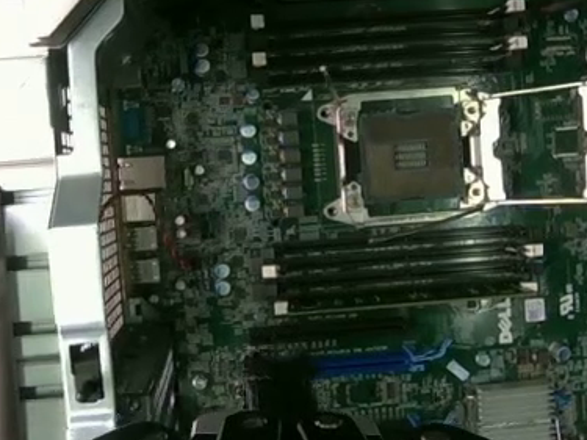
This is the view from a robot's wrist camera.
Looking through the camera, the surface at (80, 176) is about 0.211 m away.
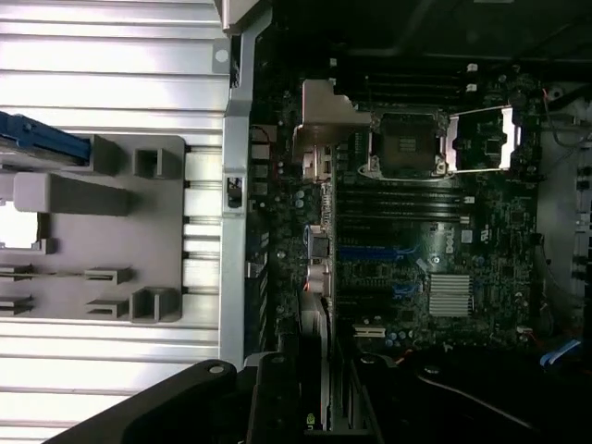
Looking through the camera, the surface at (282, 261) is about 0.389 m away.
